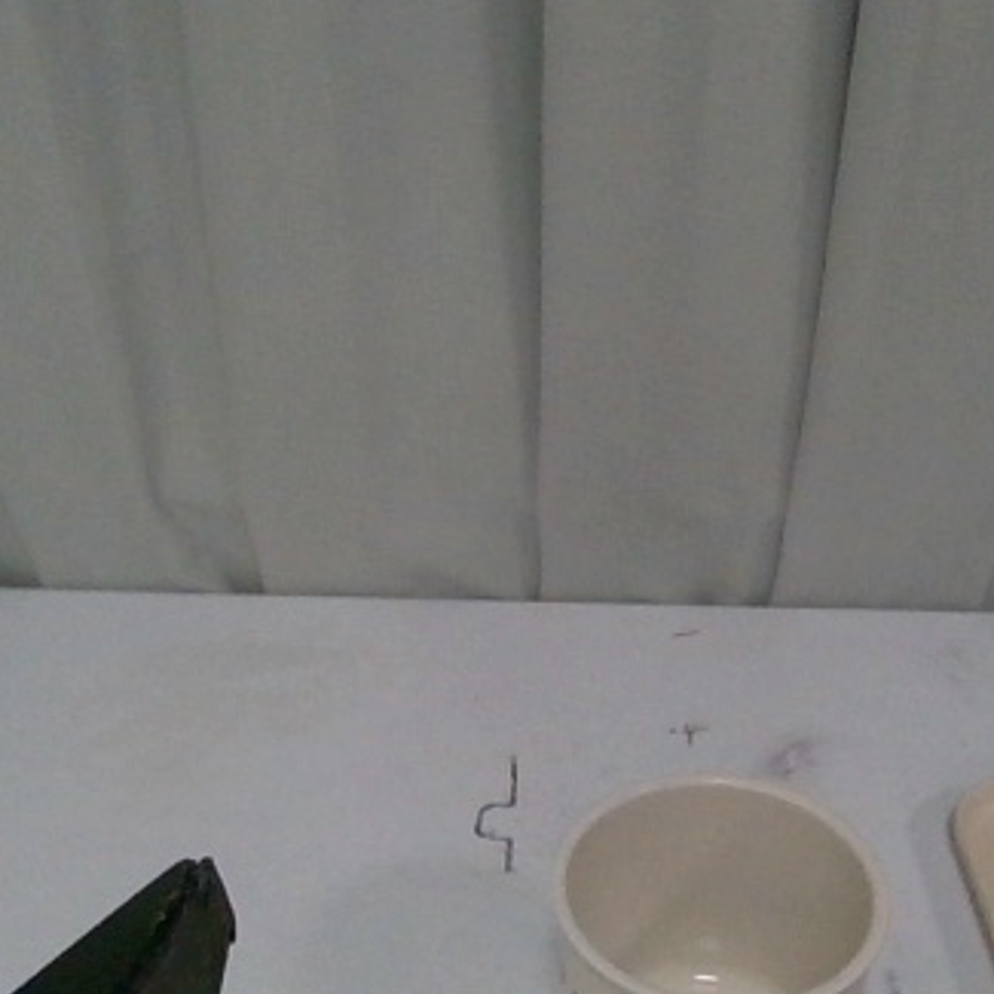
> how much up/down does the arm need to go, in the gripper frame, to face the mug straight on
down 0.216 m
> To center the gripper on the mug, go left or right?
right
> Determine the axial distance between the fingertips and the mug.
0.222 m
